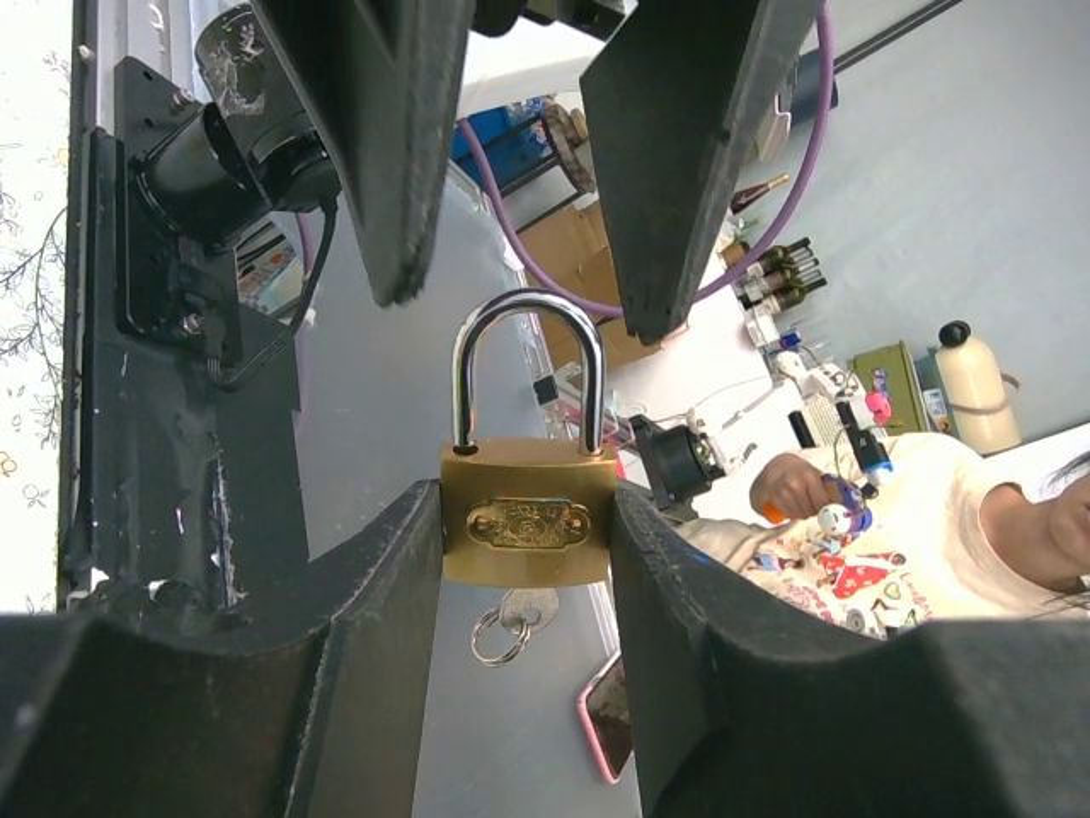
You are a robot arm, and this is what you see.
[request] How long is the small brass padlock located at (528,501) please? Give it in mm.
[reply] About 64 mm
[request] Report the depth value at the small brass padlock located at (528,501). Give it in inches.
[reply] About 5.5 in
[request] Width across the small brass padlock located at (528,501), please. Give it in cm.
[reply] About 3.1 cm
